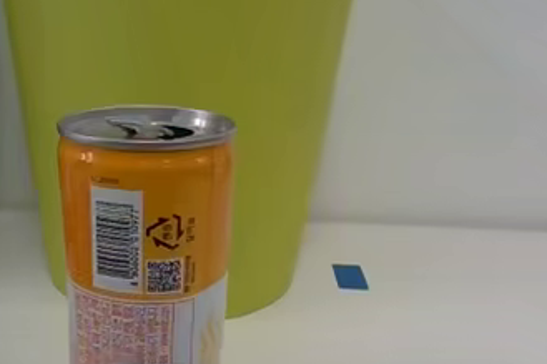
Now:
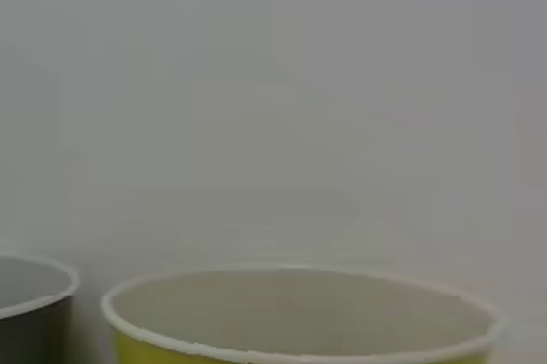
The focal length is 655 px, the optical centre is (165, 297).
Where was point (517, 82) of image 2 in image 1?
out of view
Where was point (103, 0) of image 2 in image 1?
out of view
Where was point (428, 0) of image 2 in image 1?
out of view
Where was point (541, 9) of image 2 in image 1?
out of view
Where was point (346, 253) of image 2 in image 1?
out of view
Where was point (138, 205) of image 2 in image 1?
out of view
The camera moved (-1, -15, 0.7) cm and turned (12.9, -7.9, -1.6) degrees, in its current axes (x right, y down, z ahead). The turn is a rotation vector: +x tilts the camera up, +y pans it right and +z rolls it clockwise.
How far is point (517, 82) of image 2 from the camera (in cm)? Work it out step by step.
In image 1: out of view, so can't triangulate
Depth ≈ 38.3 cm
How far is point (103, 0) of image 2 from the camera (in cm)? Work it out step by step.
In image 1: out of view, so can't triangulate
Depth ≈ 42.2 cm
